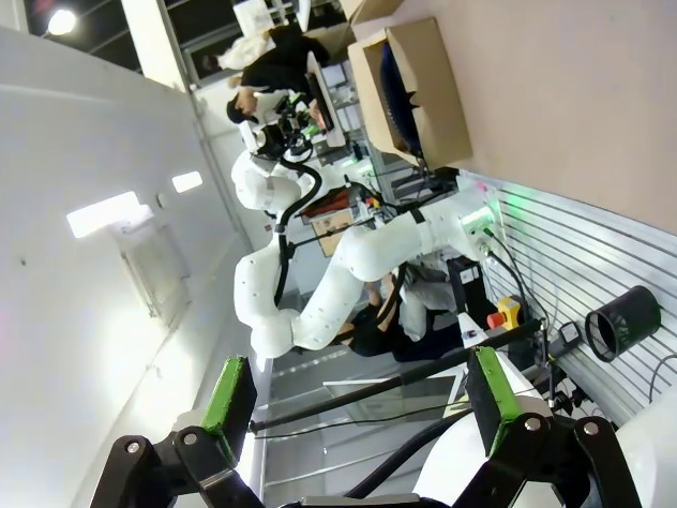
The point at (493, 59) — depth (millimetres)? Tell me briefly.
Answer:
The point at (493, 59) sits 428 mm from the camera.
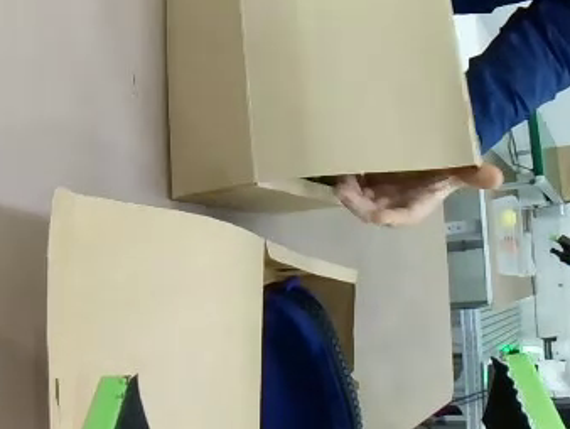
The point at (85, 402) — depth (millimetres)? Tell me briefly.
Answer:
The point at (85, 402) sits 316 mm from the camera.
